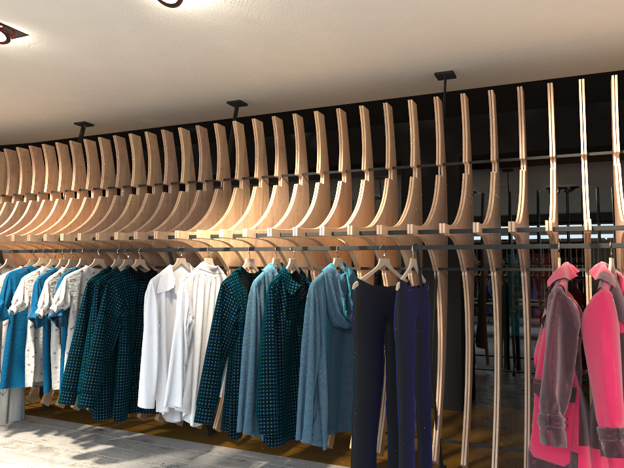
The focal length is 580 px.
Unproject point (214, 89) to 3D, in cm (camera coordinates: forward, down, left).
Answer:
(474, -119, 80)

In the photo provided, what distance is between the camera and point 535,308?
5.82 metres

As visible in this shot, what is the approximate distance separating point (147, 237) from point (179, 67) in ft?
4.21

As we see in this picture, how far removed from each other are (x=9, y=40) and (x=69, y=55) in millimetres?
440

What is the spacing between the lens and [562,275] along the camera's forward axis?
2905mm

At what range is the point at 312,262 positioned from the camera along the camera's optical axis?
426 cm

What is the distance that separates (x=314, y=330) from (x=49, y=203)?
140 inches

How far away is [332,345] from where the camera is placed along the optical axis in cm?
364

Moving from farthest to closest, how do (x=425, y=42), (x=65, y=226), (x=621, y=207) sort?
(x=65, y=226)
(x=425, y=42)
(x=621, y=207)

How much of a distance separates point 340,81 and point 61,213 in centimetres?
301

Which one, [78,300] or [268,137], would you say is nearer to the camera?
[78,300]

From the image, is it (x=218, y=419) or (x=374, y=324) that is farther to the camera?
(x=218, y=419)

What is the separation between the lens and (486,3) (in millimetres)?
3218

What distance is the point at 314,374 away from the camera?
11.1ft

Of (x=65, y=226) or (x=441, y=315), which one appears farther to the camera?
(x=65, y=226)

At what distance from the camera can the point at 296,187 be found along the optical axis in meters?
4.46

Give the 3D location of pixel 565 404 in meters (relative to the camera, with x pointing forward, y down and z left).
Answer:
(2.75, 0.80, -1.19)

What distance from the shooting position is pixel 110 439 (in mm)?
4427

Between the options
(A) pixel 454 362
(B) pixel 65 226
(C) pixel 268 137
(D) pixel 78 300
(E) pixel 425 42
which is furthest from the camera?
(C) pixel 268 137

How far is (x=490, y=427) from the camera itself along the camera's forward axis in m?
5.07

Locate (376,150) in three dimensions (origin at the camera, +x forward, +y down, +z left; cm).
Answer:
(624, -90, -70)

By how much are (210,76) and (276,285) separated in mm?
1869

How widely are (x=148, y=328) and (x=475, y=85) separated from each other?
3.06m
